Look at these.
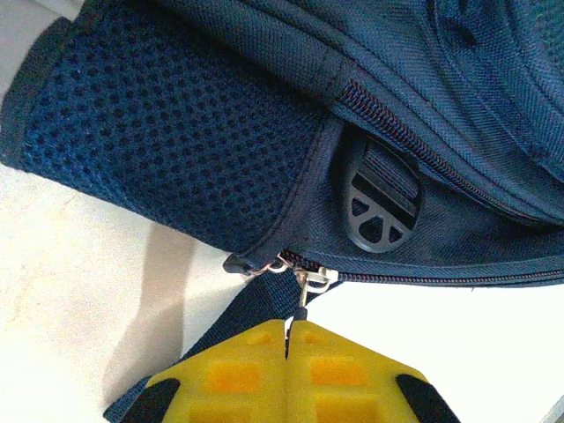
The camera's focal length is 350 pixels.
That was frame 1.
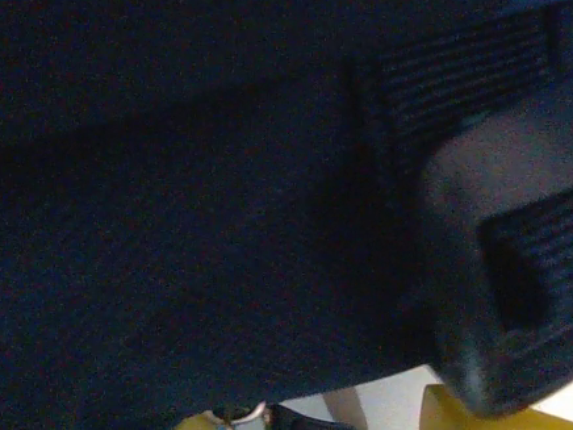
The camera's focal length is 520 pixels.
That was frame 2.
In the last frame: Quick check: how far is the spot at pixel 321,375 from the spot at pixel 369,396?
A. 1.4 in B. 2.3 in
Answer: B
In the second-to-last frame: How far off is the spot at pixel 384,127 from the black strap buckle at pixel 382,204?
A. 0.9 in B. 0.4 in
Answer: A
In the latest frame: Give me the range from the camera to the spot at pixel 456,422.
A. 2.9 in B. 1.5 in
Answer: A
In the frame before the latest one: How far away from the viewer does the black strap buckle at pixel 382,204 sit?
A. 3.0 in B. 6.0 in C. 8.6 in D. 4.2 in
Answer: D
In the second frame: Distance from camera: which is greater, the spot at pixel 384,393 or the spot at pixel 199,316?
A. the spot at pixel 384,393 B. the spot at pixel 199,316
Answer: A
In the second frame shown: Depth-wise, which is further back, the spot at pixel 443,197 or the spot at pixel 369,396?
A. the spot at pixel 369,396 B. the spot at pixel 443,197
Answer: A
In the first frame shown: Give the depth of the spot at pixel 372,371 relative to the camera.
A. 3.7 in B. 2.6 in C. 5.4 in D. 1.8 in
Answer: B
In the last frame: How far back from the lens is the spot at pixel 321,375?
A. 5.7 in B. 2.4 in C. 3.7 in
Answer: B
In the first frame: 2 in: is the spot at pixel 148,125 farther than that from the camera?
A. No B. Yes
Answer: B
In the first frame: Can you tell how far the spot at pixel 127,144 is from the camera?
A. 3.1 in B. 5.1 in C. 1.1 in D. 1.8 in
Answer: A
